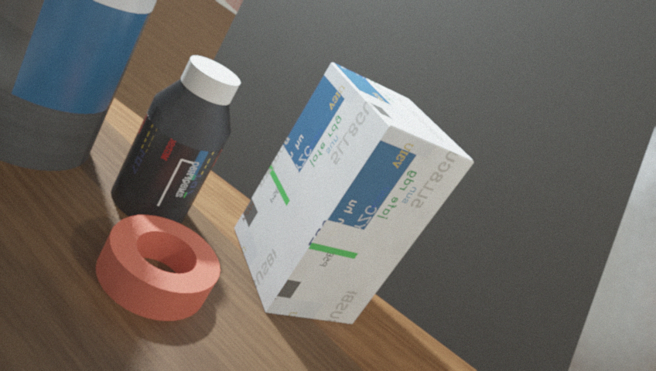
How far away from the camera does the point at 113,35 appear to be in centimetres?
28.3

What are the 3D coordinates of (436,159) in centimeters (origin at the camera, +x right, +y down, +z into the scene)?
(5.8, -1.4, 28.7)

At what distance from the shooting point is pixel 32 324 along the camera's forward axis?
0.221 meters

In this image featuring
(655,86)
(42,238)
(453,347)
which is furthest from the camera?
(453,347)

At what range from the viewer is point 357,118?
284mm

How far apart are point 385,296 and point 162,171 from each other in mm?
418

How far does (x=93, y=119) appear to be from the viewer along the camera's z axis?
0.311m

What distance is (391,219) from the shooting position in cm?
30.1

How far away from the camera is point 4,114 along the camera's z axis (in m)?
0.284

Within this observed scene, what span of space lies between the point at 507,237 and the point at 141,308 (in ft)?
1.466

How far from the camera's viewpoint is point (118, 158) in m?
0.360

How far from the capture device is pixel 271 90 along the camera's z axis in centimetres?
65.1

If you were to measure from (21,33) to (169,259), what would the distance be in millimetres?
135

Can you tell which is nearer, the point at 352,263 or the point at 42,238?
the point at 42,238

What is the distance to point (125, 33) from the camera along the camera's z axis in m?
0.288

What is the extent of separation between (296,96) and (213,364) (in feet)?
1.416

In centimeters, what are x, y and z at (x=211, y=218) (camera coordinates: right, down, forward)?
(-7.8, 2.2, 36.1)

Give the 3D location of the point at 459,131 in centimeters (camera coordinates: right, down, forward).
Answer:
(14.3, -5.9, 59.0)

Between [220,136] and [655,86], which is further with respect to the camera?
[655,86]

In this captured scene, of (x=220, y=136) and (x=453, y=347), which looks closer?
(x=220, y=136)

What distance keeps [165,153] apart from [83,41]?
6.9 cm

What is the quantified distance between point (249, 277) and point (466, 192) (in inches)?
13.51

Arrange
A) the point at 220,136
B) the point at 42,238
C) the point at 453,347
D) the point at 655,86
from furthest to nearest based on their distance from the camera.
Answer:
the point at 453,347, the point at 655,86, the point at 220,136, the point at 42,238
